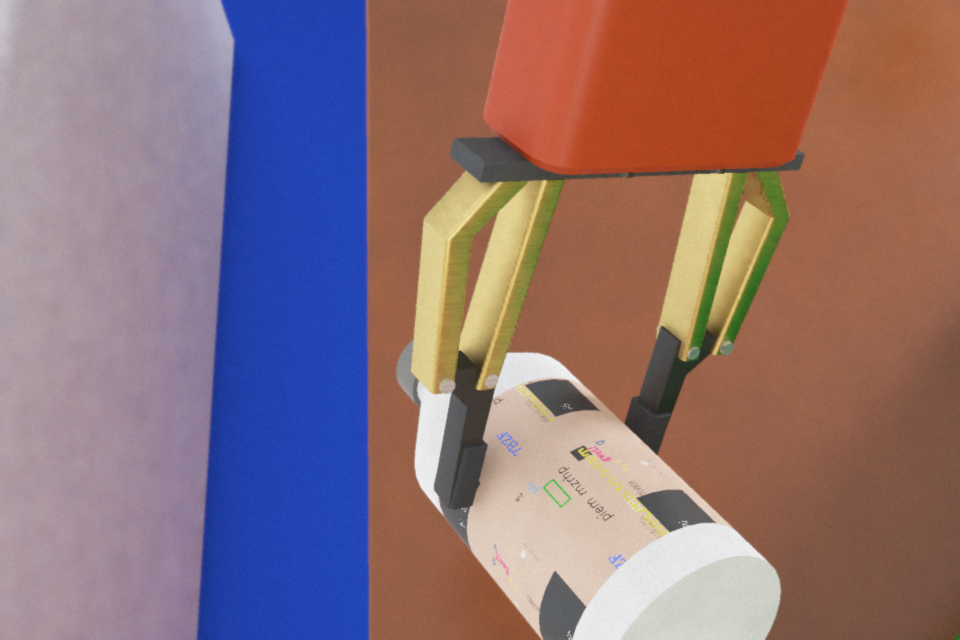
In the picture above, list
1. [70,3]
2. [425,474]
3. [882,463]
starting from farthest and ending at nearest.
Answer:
1. [70,3]
2. [882,463]
3. [425,474]

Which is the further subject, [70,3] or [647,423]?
[70,3]

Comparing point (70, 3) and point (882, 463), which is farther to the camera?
point (70, 3)

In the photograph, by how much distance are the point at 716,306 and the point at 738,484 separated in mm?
174

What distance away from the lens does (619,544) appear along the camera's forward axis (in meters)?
0.370

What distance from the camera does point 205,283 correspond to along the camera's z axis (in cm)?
147.1

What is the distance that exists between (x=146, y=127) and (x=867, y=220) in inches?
32.58

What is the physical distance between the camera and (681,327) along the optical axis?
423 millimetres

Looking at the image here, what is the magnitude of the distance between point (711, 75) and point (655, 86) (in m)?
0.019

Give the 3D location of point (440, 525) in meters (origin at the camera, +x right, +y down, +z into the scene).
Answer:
(-0.018, 0.092, 0.582)

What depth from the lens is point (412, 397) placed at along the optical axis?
477mm

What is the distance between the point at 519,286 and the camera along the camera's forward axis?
1.211 feet

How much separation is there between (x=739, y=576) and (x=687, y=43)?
0.492 ft

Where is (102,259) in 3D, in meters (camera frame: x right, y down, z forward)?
(-0.322, -0.052, 1.112)

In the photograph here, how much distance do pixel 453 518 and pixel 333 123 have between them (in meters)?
1.271

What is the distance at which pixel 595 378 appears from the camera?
0.614 m

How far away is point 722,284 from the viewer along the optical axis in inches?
16.92

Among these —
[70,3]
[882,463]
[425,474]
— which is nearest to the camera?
[425,474]

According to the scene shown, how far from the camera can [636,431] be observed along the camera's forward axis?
1.452ft

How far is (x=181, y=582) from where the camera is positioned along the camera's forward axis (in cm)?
128.4

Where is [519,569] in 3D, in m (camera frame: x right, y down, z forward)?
(0.012, 0.075, 0.391)

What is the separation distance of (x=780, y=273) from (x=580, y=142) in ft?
1.060

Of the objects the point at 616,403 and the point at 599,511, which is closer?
the point at 599,511
